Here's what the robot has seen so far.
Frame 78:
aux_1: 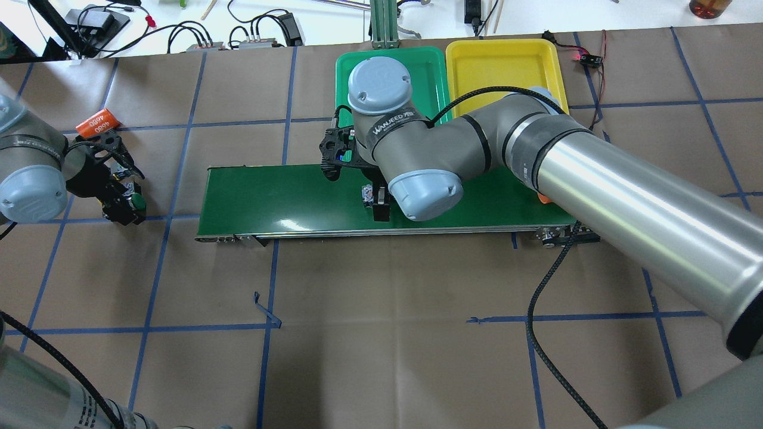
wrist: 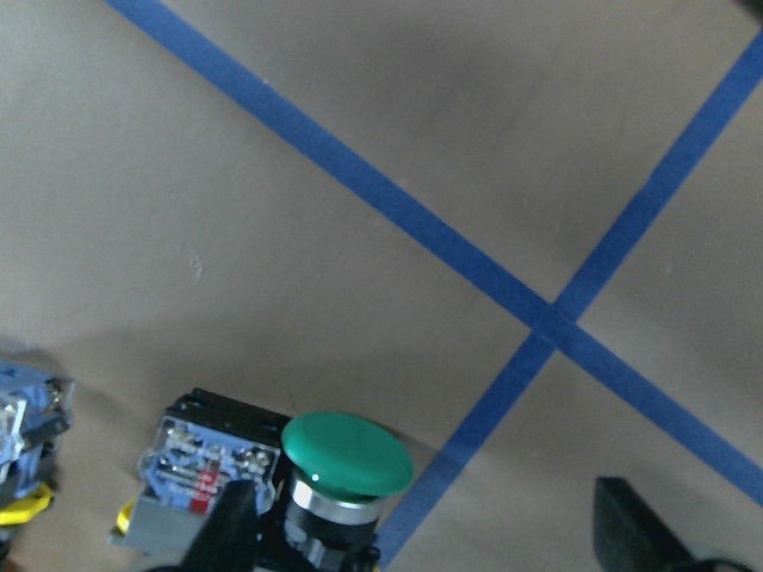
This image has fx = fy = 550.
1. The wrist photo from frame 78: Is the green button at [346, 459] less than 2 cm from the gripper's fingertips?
No.
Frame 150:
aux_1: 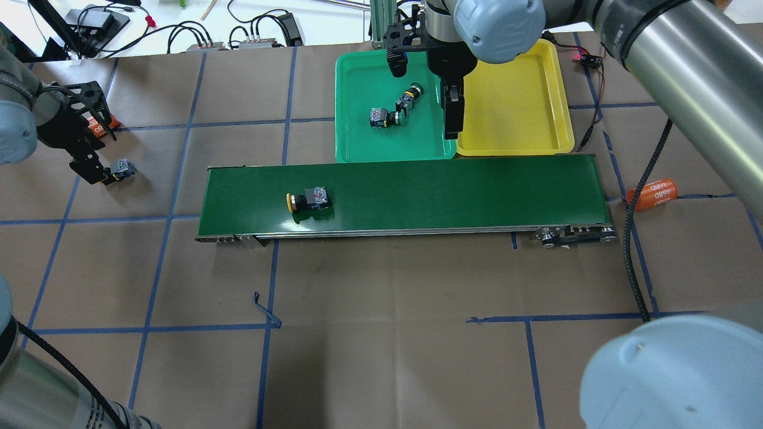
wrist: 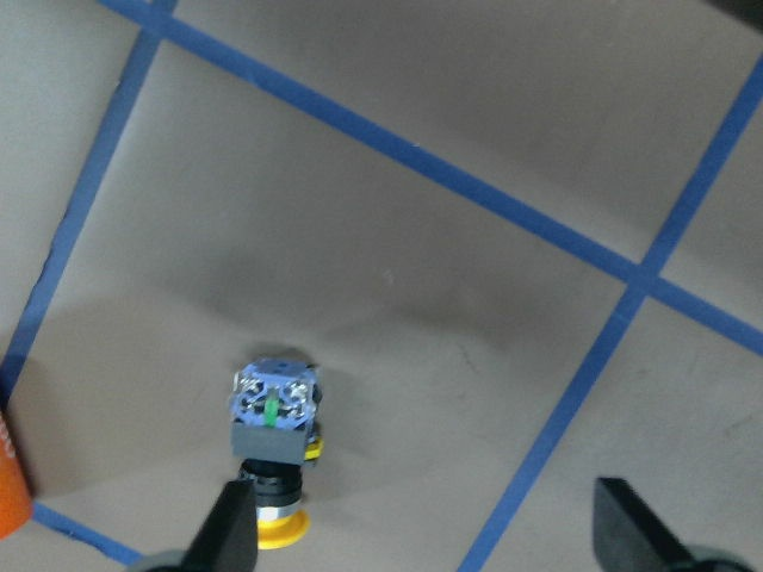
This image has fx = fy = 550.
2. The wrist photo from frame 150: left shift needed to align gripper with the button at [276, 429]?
Yes.
